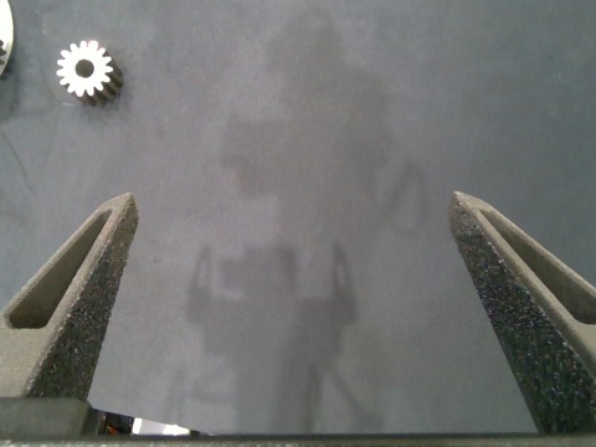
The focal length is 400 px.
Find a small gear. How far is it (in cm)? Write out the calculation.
Location: (91, 75)
Endpoints: (67, 91), (110, 57)
Apparent size = √((110 − 67)² + (91 − 57)²) = 55 px
Real size ≈ 4.1 cm
Distance = focal length × real size / apparent size = 400 × 4.1 / 55 = 29.8 cm
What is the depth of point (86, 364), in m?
0.090
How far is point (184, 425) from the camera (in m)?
0.318
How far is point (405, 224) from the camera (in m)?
0.324
